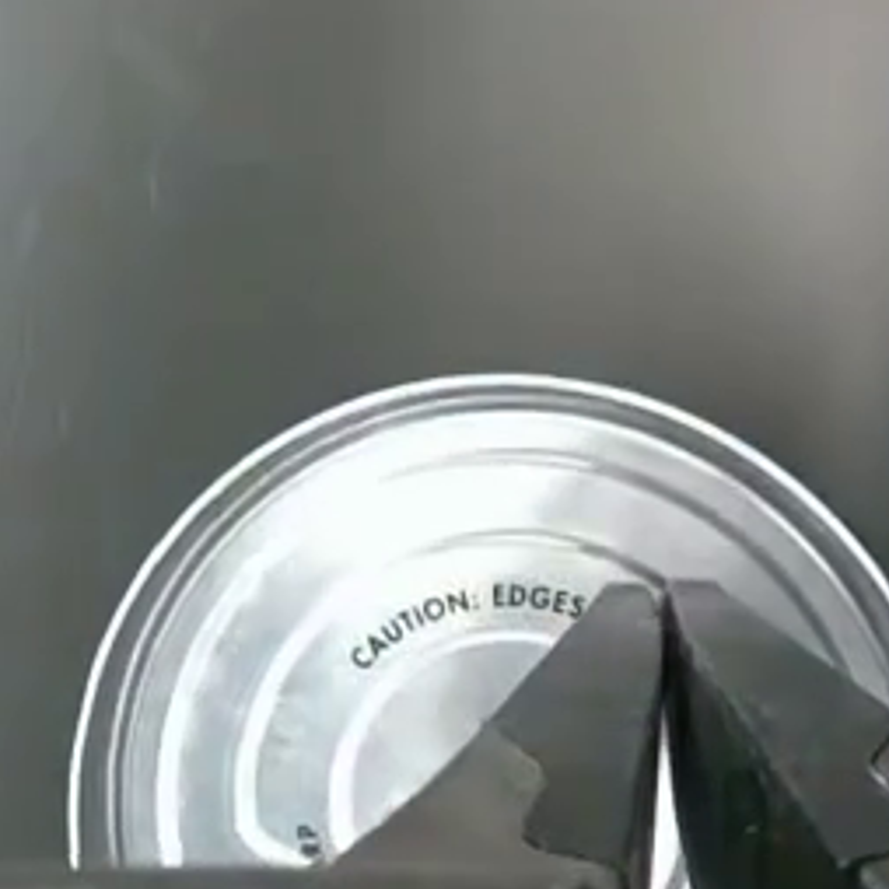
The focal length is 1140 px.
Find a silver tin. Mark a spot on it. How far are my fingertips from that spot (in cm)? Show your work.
Where the fingertips would meet: pixel (664, 629), depth ~ 11.0 cm
Silver tin: pixel (376, 572), depth ~ 13.5 cm
Ahead = object depth - fingertip depth = 13.5 - 11.0 = 2.5 cm
Right of the fingertips ~ -3.2 cm
Down from the fingertips ~ -0.2 cm
Total distance = sqrt(ahead**2 + right**2 + down**2) = sqrt(2.5**2 + (-3.2)**2 + (-0.2)**2) = 4.1 cm
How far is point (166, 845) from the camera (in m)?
0.138
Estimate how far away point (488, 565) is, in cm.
13.3
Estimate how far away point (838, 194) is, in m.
0.135
